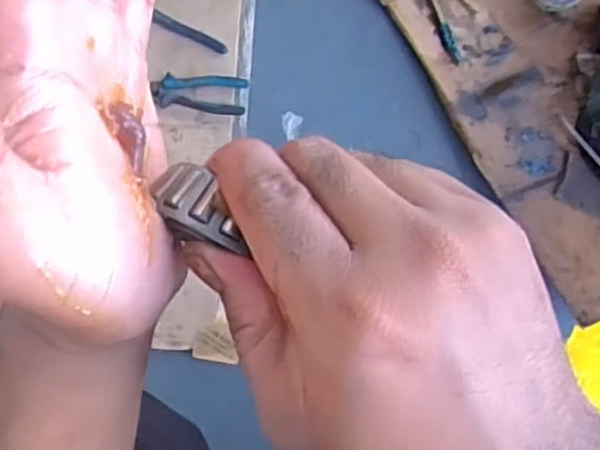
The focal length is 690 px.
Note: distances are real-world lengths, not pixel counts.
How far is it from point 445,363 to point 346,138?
735 mm

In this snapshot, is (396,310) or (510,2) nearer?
(396,310)

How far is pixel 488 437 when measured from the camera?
0.17 meters

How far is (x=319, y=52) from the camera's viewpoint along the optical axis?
0.91 meters

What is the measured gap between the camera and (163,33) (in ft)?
2.89

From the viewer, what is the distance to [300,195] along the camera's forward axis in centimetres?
18.3

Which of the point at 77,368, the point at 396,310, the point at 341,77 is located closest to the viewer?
the point at 396,310

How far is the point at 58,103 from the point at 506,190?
2.397 ft

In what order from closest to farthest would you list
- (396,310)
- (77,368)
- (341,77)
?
(396,310), (77,368), (341,77)

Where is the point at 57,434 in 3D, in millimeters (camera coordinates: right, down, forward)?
(-74, 64, 204)

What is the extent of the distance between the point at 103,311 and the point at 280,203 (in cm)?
5.4

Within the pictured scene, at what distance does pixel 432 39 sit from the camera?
91.3 centimetres

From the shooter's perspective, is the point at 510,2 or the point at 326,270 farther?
the point at 510,2

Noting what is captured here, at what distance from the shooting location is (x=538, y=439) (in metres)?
0.18

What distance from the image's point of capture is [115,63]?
217mm

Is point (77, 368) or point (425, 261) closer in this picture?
point (425, 261)

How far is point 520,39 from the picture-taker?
947 millimetres

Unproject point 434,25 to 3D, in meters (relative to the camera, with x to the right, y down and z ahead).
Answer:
(0.175, -0.261, 0.923)

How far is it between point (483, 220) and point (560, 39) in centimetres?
85.6

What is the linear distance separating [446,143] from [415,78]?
97 millimetres

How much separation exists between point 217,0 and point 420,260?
82.8 centimetres

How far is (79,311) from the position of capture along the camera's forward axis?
16.8cm

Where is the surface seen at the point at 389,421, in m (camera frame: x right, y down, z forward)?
(0.021, 0.048, 0.168)
